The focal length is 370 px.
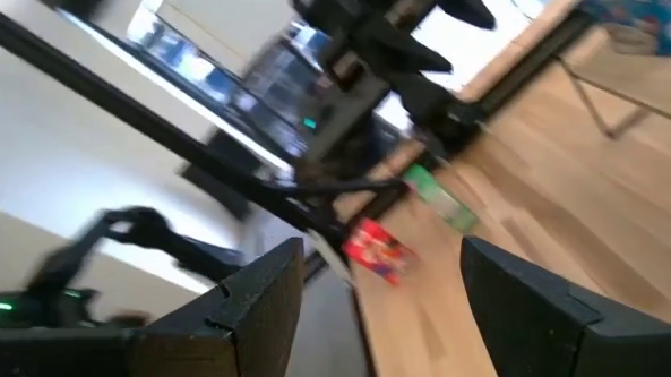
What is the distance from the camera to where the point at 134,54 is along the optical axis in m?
3.441

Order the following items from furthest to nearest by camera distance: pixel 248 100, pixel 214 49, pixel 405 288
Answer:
pixel 214 49, pixel 248 100, pixel 405 288

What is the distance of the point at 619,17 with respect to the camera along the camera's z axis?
38.0 centimetres

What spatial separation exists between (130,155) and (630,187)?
12.304 ft

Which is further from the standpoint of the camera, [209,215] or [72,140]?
[209,215]

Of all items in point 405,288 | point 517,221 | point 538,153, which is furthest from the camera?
point 405,288

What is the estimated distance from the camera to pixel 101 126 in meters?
3.341

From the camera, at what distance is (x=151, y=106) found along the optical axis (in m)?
3.651

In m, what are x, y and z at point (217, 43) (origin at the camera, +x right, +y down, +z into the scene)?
(-0.998, -1.235, 3.150)

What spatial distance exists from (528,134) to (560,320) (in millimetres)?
687

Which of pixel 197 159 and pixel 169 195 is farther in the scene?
pixel 169 195

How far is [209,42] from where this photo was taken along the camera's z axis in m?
3.135

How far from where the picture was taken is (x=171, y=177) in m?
3.606

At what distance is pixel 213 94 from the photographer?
145.17 inches

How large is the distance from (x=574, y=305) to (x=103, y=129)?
3947mm

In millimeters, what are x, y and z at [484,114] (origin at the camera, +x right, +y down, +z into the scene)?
(318, -157, 763)

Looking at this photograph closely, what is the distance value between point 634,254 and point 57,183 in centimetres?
372.6

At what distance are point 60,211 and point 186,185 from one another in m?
1.008

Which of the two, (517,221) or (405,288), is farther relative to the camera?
(405,288)

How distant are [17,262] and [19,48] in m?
3.084

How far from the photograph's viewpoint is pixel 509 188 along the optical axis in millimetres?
624

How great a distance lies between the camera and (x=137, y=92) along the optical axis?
11.673 feet

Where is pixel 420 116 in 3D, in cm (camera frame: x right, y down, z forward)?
(17.5, -14.9, 74.5)
